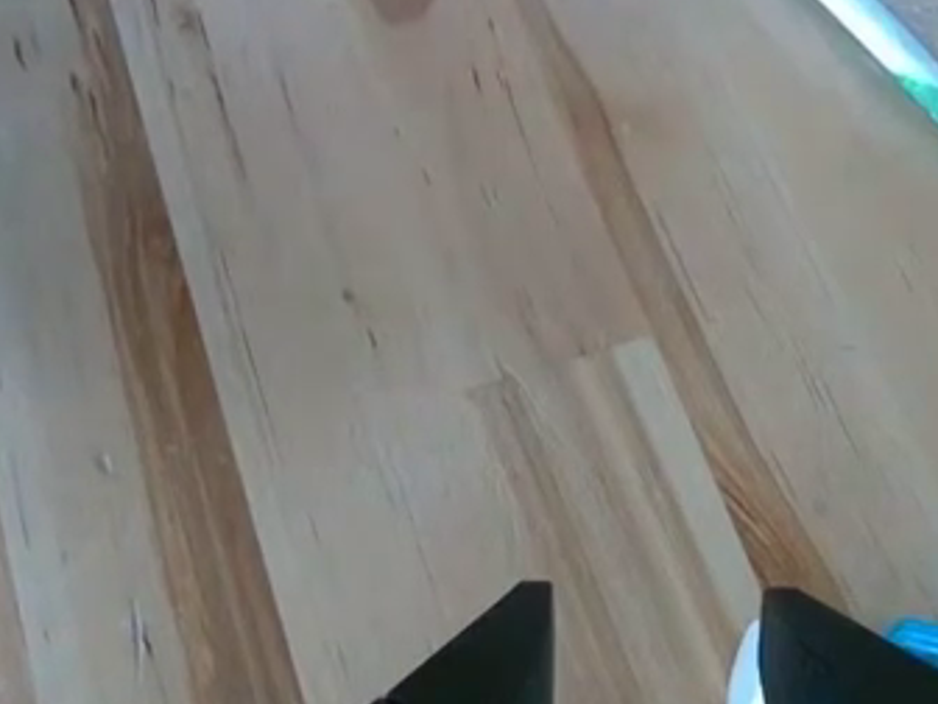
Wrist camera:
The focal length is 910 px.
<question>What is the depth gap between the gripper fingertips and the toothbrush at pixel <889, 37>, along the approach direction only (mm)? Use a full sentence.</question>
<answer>The forward distance from the fingertips along the approach axis to the toothbrush at pixel <889, 37> is 141 mm.</answer>
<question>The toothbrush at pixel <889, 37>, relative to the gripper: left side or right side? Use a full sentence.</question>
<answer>In this image, the toothbrush at pixel <889, 37> sits on the gripper's right.</answer>
